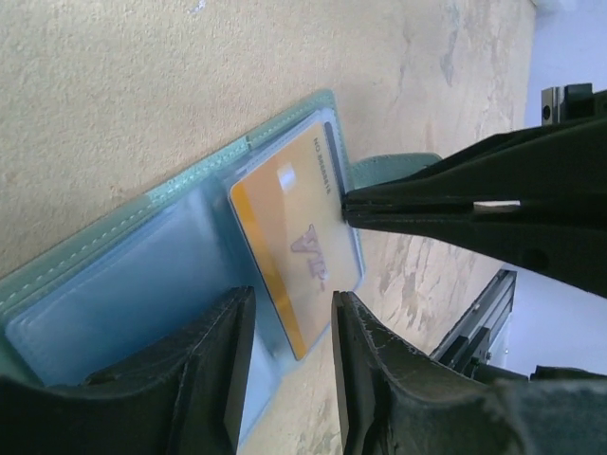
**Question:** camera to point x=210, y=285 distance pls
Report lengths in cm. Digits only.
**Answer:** 14.2

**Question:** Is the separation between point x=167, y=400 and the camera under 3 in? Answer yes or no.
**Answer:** yes

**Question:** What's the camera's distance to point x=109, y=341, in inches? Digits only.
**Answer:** 4.5

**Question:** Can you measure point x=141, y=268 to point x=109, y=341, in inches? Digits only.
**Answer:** 0.9

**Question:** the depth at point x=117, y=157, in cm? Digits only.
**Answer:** 11.2

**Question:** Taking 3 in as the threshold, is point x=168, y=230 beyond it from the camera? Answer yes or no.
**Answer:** yes

